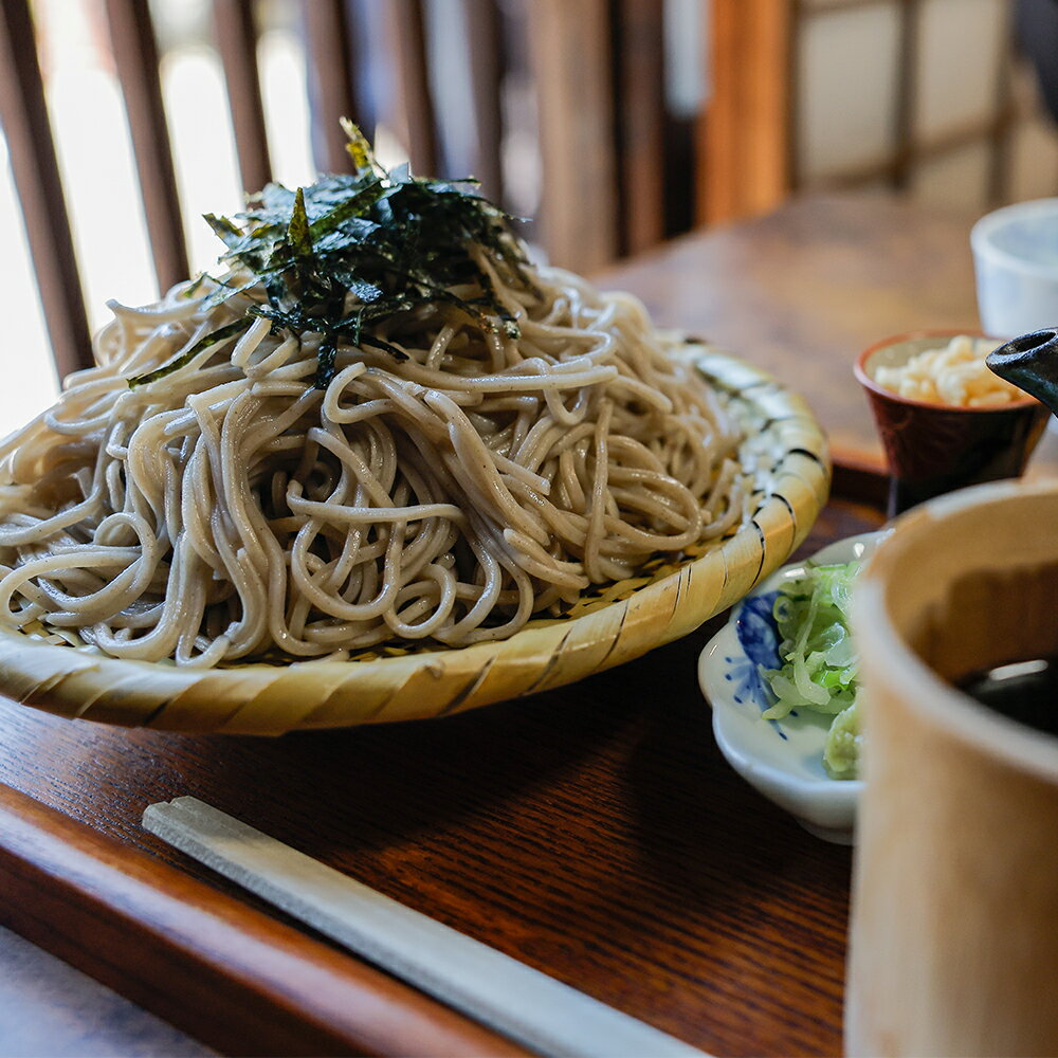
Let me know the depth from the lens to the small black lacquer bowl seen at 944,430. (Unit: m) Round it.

That's 0.63 metres.

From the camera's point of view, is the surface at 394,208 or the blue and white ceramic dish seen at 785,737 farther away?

It's the surface at 394,208.

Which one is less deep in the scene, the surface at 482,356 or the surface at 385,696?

Should be the surface at 385,696.

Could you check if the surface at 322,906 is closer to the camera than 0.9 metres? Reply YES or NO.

YES

